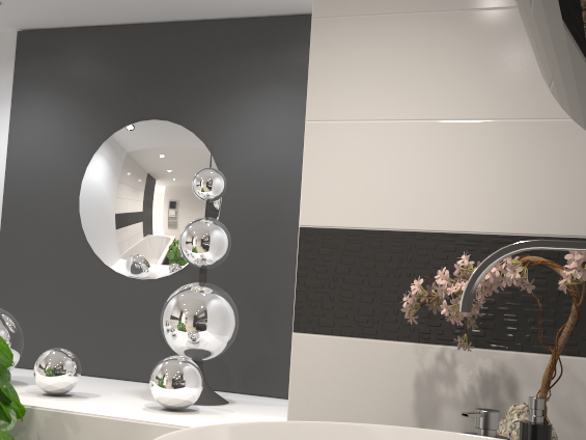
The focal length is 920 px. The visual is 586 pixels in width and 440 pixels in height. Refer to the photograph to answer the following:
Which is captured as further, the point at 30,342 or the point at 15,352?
the point at 30,342

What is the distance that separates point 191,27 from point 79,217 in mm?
867

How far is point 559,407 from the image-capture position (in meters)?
2.18

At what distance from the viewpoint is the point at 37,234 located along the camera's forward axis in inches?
144

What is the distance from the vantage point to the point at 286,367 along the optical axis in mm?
3269

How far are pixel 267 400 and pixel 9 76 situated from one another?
1765 mm

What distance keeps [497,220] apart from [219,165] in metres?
1.41

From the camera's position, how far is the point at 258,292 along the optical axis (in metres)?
3.33

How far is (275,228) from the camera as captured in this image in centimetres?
333

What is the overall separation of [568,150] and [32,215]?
2255 millimetres

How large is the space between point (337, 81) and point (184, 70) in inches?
48.2

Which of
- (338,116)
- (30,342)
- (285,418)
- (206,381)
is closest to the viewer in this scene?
(338,116)

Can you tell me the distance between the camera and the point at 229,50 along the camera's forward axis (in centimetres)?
346

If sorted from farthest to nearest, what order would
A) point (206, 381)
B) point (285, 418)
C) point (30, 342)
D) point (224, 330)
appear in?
point (30, 342) > point (206, 381) > point (224, 330) > point (285, 418)

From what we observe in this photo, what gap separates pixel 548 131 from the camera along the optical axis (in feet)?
7.36

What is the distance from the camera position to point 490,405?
2.23 m

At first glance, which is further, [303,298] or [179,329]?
[179,329]

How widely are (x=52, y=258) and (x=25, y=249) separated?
136mm

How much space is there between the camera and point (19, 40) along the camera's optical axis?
378 cm

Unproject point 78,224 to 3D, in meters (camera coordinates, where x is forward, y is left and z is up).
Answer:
(3.61, 0.85, -0.02)

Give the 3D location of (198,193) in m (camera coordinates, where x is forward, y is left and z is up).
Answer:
(3.06, 0.32, 0.09)

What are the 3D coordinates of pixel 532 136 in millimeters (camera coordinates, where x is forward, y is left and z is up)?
(2257, -577, 202)
